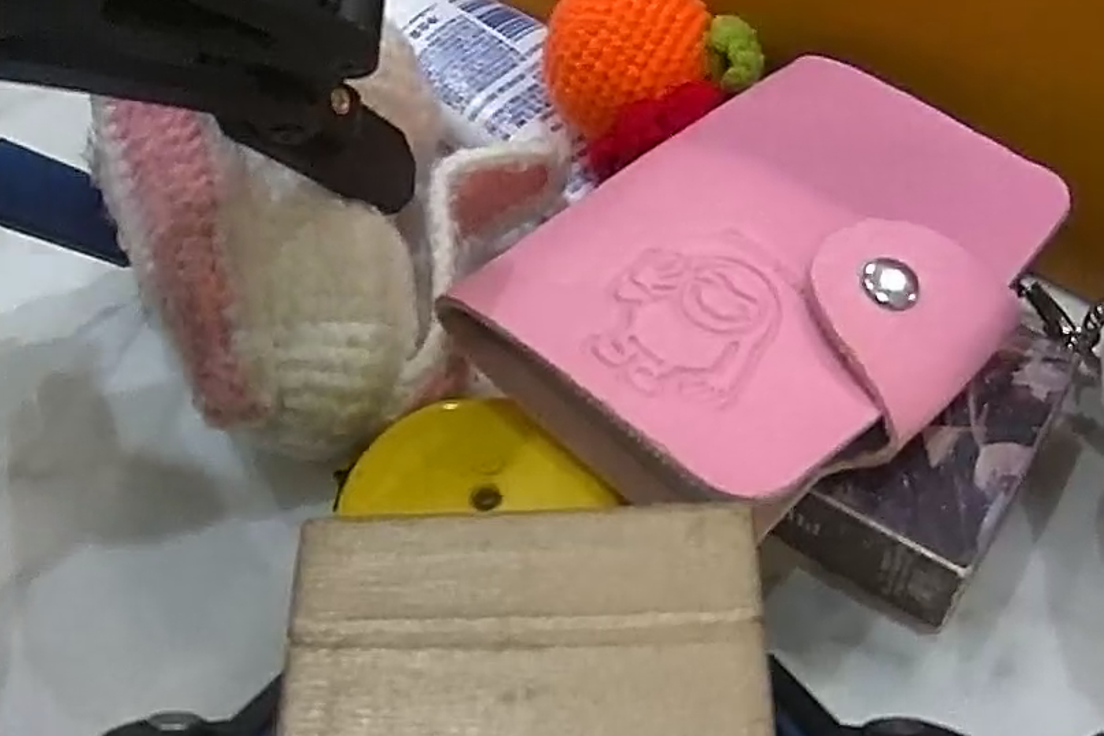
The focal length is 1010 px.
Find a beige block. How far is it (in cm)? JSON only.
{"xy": [523, 688], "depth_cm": 9.7}
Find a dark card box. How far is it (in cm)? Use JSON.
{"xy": [954, 497], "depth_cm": 14.4}
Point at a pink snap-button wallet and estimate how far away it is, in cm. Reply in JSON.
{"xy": [762, 305], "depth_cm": 14.2}
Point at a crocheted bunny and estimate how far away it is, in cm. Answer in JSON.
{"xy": [283, 278], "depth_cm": 15.3}
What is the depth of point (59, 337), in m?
0.21
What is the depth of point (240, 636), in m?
0.17
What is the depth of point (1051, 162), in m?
0.17
